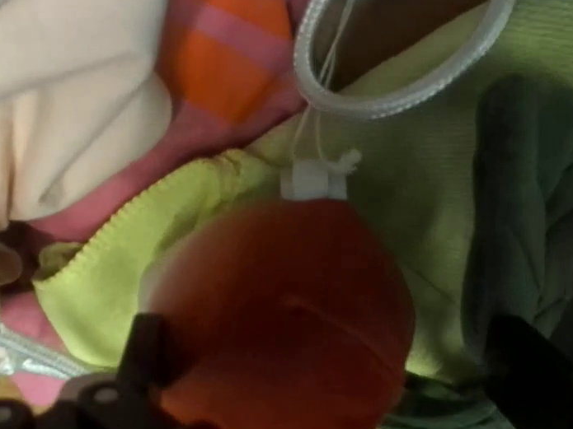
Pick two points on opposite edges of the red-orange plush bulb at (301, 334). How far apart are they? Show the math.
True size ≈ 6.3 cm
Endpoints: (172, 353), (413, 319)
Size in the image = sqrt((413 - 172)^2 + (353 - 319)^2) = 243 px
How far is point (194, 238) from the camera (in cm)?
16.4
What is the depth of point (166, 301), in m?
0.154
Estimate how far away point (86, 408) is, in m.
0.110
